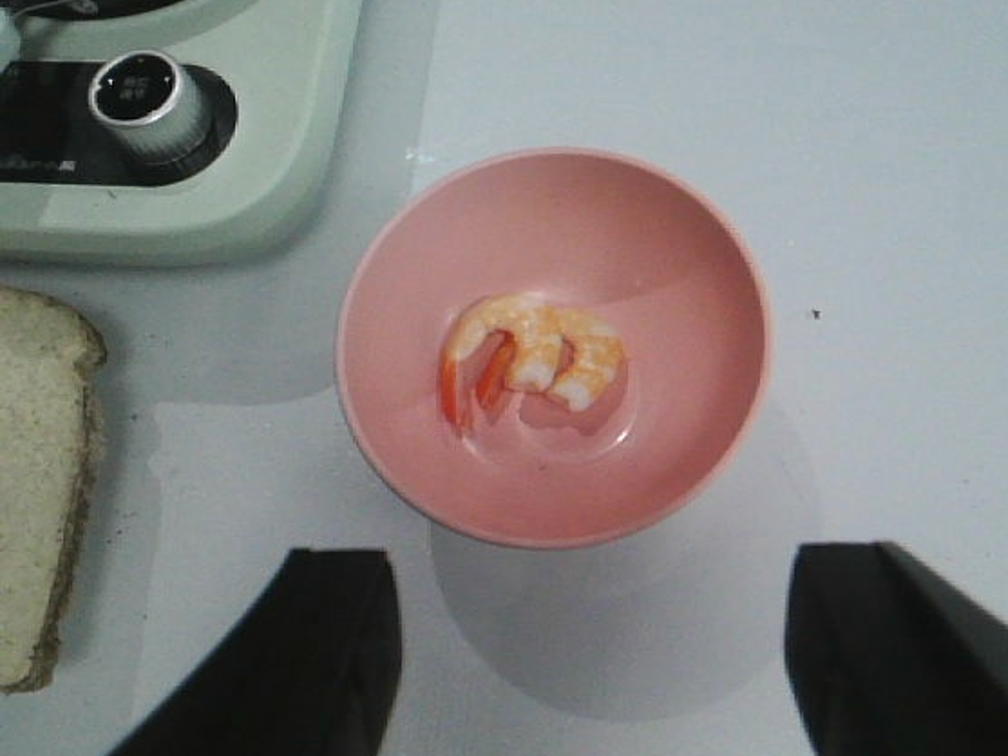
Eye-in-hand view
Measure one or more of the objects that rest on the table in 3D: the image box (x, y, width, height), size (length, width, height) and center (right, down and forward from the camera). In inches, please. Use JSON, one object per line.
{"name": "pink bowl", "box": [337, 148, 434, 400], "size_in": [5.1, 5.1, 2.3], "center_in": [0.7, -0.1, 11.9]}

